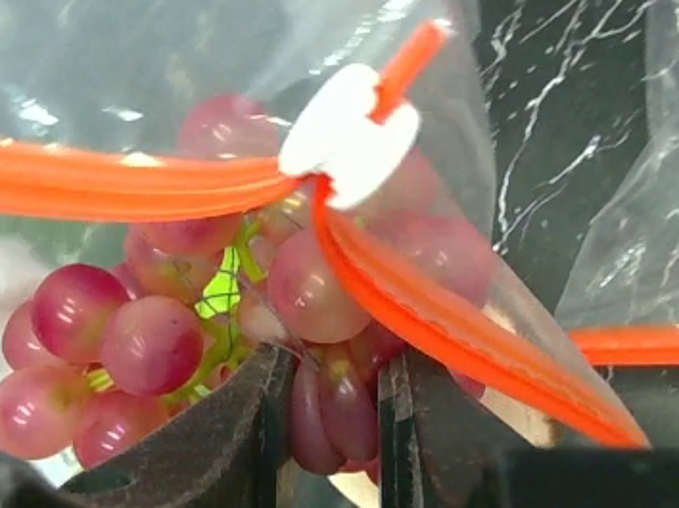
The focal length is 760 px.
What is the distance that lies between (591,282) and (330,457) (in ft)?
0.679

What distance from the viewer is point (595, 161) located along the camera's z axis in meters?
0.313

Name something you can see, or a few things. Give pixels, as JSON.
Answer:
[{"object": "white slider", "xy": [348, 135]}]

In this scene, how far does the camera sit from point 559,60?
0.328 m

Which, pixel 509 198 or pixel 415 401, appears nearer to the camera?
pixel 415 401

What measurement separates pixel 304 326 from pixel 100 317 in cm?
4.0

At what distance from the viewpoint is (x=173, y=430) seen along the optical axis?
91mm

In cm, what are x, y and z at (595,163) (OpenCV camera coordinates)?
(10.8, -3.8, 31.2)

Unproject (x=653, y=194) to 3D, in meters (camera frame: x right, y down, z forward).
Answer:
(0.128, -0.024, 0.299)

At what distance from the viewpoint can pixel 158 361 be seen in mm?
131

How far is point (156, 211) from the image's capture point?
0.339 feet

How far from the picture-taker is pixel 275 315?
0.128 metres

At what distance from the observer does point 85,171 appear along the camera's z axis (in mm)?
97

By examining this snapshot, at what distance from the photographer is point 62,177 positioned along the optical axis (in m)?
0.096

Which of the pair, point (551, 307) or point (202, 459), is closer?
point (202, 459)

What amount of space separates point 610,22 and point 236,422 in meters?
0.290

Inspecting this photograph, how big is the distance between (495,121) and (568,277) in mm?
78

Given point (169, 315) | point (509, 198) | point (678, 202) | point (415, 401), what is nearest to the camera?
point (415, 401)
